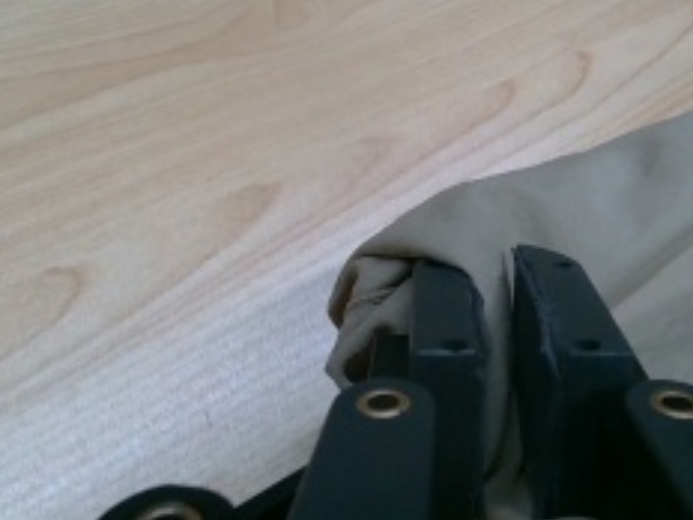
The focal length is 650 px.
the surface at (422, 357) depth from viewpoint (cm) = 8
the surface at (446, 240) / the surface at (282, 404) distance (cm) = 6
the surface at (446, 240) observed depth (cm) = 10
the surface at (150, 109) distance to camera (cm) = 19
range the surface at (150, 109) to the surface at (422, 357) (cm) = 14
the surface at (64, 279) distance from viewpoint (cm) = 16
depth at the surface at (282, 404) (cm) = 14
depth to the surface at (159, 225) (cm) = 17
